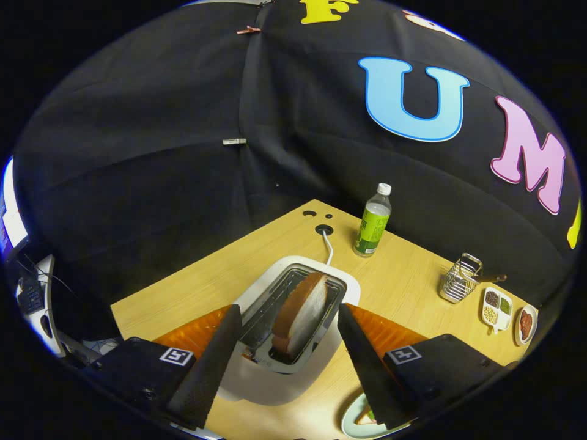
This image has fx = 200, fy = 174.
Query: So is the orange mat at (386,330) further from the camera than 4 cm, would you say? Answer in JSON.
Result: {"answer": true}
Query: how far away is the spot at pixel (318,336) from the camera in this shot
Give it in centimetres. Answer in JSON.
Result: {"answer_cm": 16}
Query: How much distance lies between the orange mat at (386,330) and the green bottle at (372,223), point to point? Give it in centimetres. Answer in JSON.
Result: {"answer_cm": 39}
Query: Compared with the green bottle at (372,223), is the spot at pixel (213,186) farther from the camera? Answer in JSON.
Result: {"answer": true}
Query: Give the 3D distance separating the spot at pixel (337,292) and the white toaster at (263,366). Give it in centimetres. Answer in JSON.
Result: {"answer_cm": 13}
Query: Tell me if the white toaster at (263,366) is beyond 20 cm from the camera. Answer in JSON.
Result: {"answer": false}
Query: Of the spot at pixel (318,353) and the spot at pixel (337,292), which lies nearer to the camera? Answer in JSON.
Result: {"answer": "spot at pixel (318,353)"}
